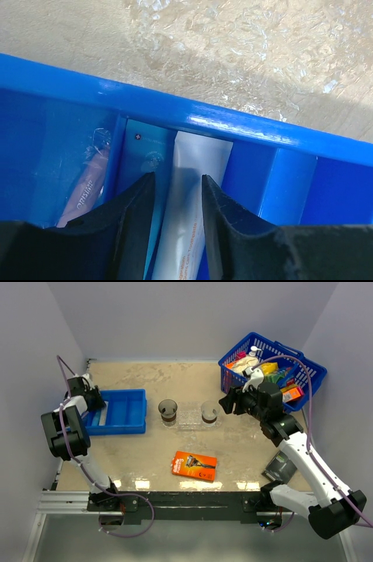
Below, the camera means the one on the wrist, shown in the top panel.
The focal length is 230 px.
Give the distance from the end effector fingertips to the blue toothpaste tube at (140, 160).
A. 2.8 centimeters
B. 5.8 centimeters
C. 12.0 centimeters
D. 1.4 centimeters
A.

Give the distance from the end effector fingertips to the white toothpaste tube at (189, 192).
1.3 centimeters

